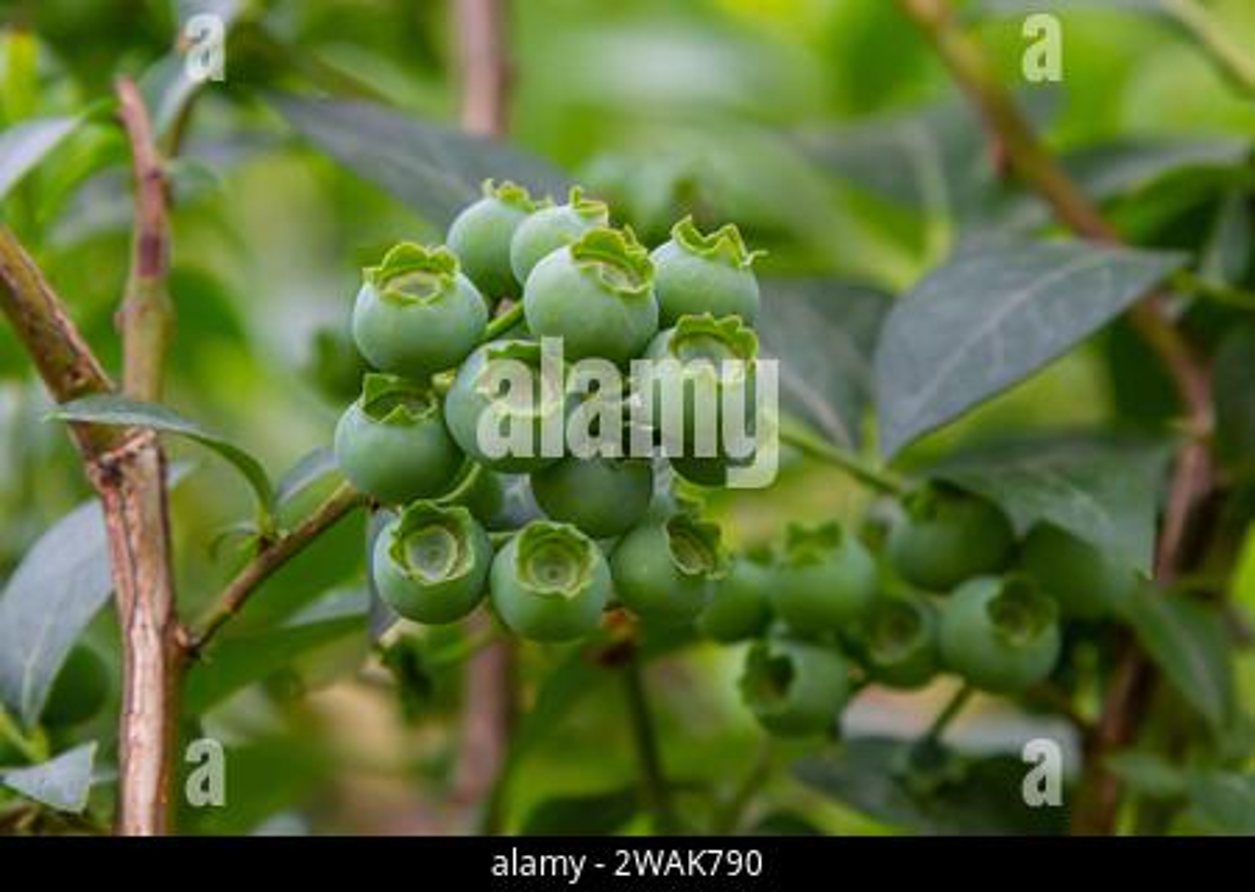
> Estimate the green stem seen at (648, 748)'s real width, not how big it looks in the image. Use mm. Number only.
2
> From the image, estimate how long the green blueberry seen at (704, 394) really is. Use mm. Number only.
13
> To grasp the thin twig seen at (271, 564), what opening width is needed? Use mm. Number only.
2
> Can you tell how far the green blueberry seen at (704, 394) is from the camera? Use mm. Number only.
267
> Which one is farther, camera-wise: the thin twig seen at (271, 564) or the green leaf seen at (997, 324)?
green leaf
